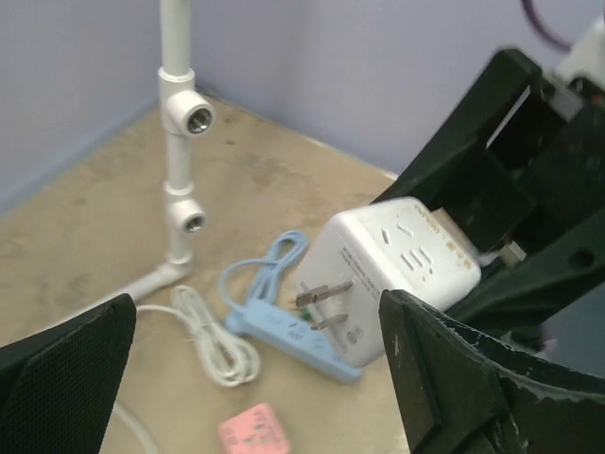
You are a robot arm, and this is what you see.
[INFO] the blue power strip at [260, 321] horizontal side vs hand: left
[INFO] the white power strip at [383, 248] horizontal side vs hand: right
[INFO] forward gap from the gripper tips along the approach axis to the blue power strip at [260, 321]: 7.4 in
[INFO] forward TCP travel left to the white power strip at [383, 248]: 1.0 in
